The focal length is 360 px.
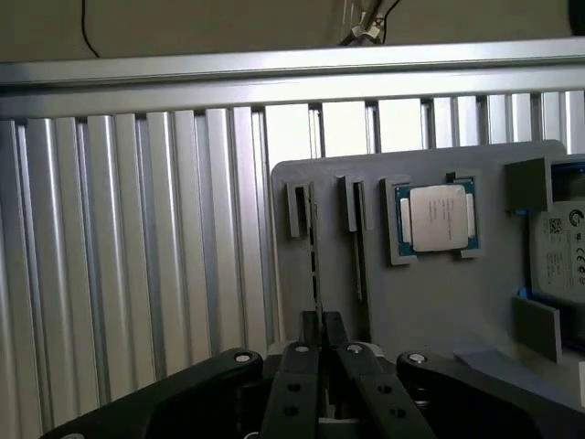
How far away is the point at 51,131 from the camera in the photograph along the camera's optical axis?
24.4 cm

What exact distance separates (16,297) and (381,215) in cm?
25.6

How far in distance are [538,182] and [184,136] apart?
229 millimetres

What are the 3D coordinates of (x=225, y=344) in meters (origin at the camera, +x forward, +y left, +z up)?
(0.252, 0.047, -0.085)

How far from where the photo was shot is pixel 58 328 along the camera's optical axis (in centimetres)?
24.6

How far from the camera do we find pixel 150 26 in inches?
39.41

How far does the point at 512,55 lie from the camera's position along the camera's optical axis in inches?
9.99

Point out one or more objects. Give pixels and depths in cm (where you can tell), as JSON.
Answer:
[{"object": "CPU", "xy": [438, 217], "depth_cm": 23.3}, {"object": "ram", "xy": [315, 248]}, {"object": "gray holder", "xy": [439, 303], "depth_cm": 24.9}]

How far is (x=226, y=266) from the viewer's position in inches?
9.87

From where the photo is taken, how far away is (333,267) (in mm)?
246

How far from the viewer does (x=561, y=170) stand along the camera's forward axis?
21.2 centimetres

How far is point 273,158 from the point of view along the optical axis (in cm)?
24.9

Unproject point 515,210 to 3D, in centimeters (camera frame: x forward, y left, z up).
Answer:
(24.2, -15.2, 0.9)

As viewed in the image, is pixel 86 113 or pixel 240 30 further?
pixel 240 30

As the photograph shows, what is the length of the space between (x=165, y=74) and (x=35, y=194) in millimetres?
121

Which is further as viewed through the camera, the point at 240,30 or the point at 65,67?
the point at 240,30

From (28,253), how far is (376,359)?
0.248 meters
